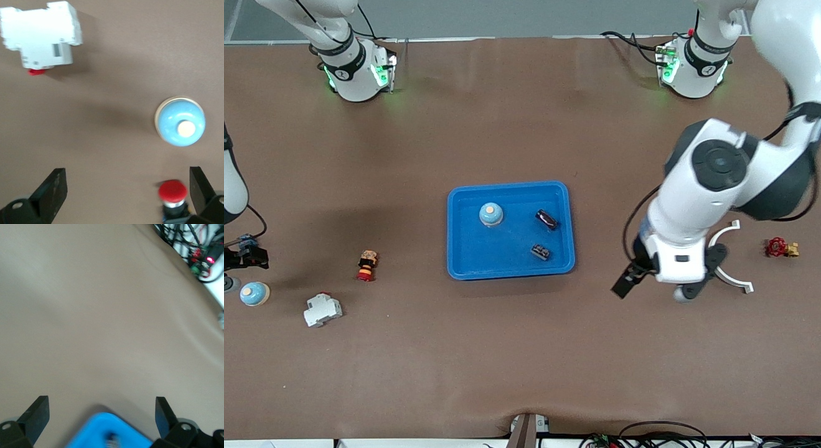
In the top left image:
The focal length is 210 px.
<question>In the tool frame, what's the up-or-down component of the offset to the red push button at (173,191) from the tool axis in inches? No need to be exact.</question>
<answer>3 down</answer>
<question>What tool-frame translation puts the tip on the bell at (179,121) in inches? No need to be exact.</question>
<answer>2 right, then 1 up, then 3 forward</answer>
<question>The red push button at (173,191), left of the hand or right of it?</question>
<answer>right</answer>
